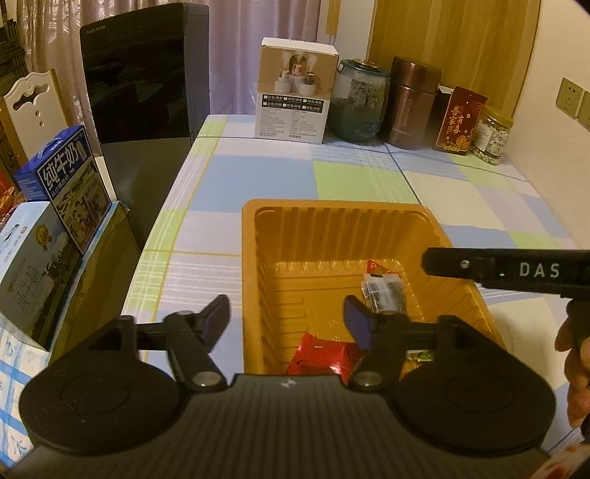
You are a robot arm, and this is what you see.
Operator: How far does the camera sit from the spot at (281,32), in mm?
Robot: 1083 mm
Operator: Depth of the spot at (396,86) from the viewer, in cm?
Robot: 47.6 cm
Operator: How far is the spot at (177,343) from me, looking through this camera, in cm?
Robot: 7.6 cm
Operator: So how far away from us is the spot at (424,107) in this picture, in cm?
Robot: 48.3 cm
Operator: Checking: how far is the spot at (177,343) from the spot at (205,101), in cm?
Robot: 84.3 cm
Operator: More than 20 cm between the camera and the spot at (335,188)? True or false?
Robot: true
